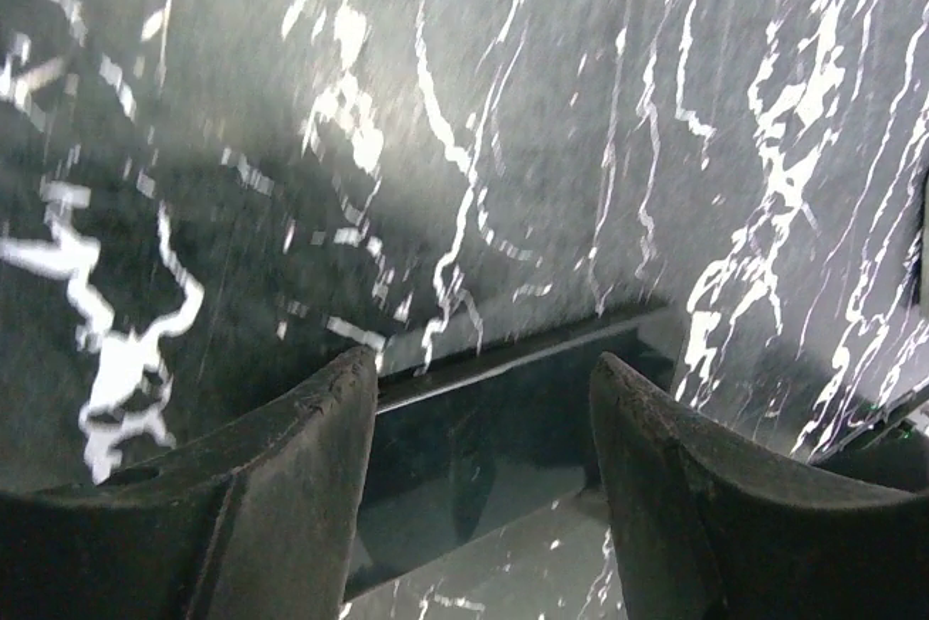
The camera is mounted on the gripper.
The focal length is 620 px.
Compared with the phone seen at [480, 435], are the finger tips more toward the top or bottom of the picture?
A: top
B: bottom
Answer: A
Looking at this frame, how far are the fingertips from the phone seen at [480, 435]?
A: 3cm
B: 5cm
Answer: B
